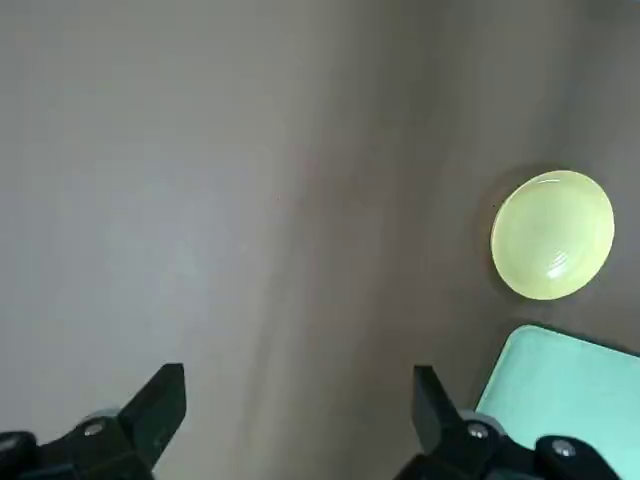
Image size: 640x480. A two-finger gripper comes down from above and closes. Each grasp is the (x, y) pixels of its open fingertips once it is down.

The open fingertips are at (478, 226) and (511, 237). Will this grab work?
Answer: Yes

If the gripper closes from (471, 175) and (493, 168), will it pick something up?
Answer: No

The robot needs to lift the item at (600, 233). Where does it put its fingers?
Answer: [[561, 196], [571, 164]]

